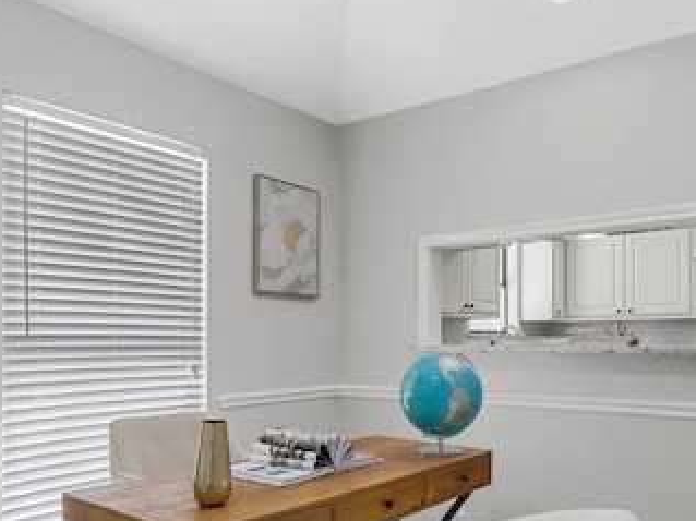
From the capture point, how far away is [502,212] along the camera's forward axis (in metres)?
3.45

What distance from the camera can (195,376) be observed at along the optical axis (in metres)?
3.33

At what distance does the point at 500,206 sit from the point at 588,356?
923 millimetres

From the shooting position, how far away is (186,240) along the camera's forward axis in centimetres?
338

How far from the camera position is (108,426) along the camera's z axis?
278cm

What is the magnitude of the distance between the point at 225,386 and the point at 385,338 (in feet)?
3.30

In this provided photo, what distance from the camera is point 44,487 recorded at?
8.89 ft

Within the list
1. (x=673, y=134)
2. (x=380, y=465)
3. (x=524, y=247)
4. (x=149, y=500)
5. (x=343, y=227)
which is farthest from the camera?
(x=343, y=227)

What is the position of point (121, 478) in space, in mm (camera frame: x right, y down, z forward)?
(-832, 813, 2414)

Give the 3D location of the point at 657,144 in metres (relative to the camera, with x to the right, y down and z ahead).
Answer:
(1.42, -0.52, 2.93)

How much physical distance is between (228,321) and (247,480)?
5.20 ft

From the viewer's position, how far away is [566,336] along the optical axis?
336cm

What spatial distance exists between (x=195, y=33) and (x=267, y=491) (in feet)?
7.46

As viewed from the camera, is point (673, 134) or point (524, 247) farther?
point (524, 247)

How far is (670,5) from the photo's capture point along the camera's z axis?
2802mm

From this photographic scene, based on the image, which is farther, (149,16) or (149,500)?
(149,16)

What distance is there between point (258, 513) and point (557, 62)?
8.66ft

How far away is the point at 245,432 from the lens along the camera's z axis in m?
3.50

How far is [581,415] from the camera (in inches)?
120

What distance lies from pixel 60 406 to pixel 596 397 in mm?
2411

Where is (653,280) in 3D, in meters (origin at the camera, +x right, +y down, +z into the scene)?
(1.47, 0.10, 3.03)

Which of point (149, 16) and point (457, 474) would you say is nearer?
point (457, 474)

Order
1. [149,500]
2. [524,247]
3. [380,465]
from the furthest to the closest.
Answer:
[524,247]
[380,465]
[149,500]
